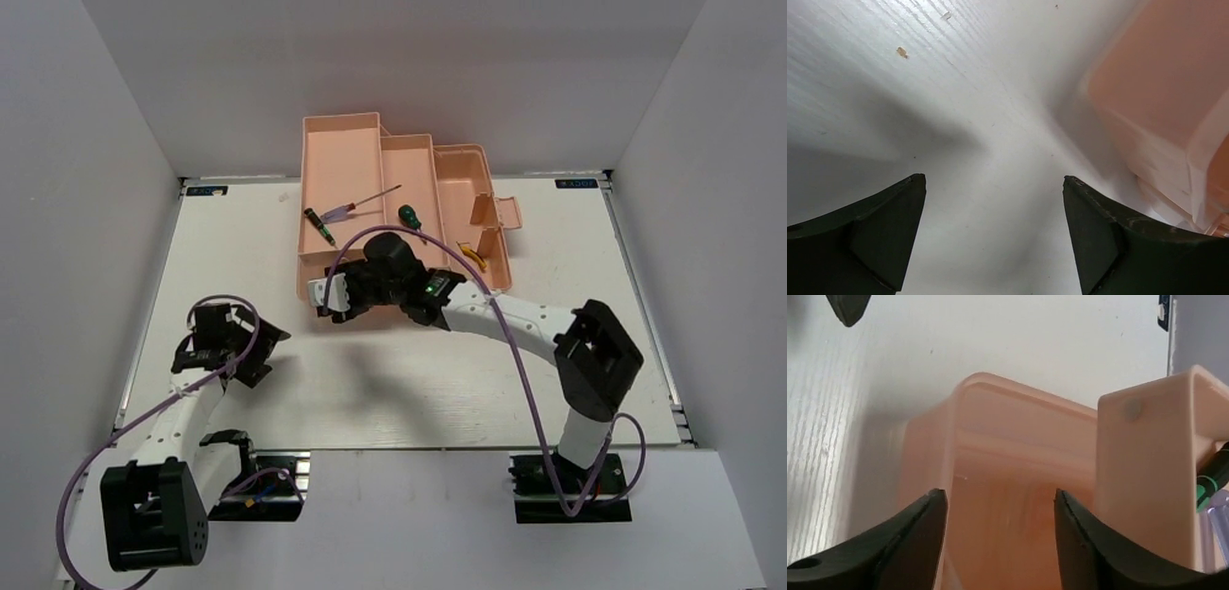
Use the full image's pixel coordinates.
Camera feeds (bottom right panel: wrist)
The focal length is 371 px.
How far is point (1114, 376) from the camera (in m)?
0.496
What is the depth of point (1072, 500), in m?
0.131
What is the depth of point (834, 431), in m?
0.269
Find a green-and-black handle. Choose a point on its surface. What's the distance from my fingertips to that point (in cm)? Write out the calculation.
Where the fingertips would meet: pixel (999, 498), depth ~ 14.9 cm
Green-and-black handle: pixel (1216, 475), depth ~ 21.1 cm
Ahead = object depth - fingertip depth = 21.1 - 14.9 = 6.2 cm
Right of the fingertips ~ 12.2 cm
Down from the fingertips ~ -0.7 cm
Distance = sqrt(ahead**2 + right**2 + down**2) = sqrt(6.2**2 + 12.2**2 + (-0.7)**2) = 13.7 cm
